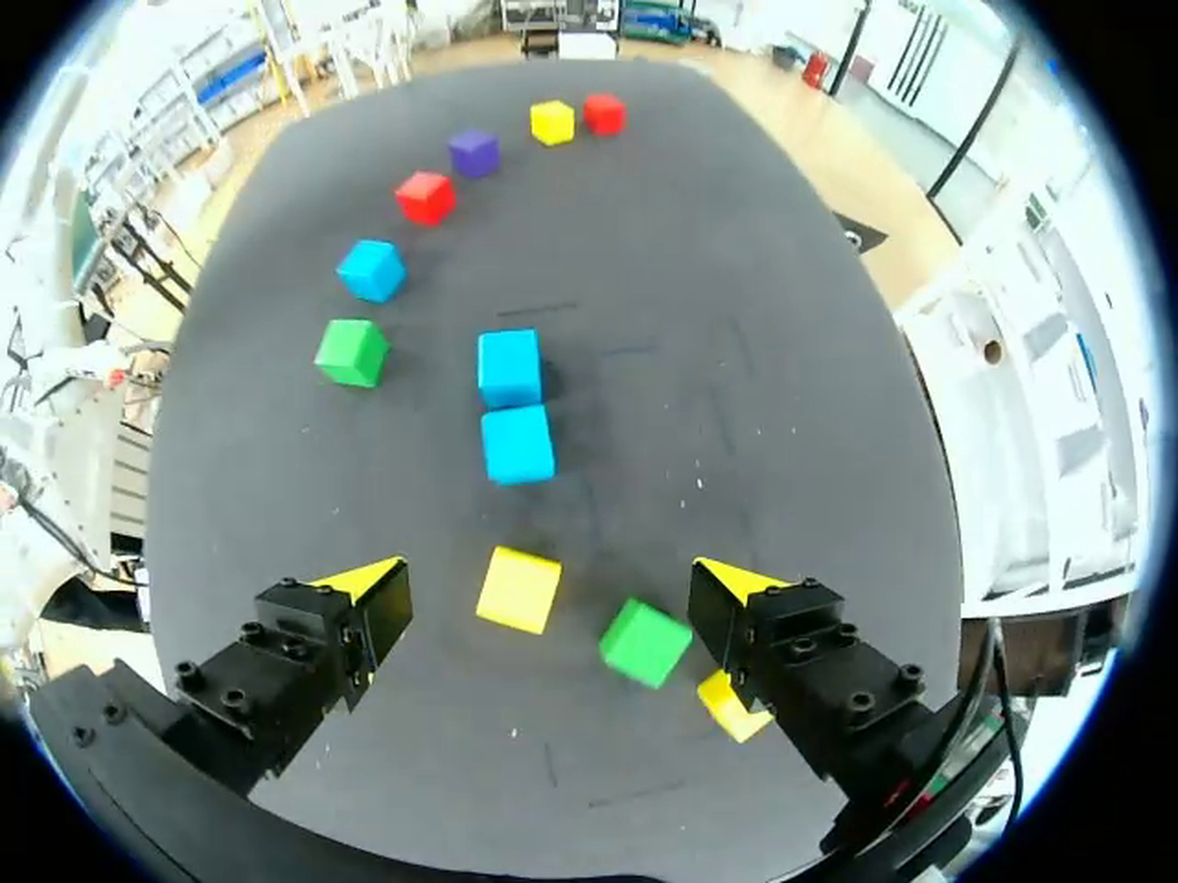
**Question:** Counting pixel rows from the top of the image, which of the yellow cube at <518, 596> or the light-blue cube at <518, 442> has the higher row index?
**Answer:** the yellow cube

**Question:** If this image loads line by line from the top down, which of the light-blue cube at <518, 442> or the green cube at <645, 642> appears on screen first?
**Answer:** the light-blue cube

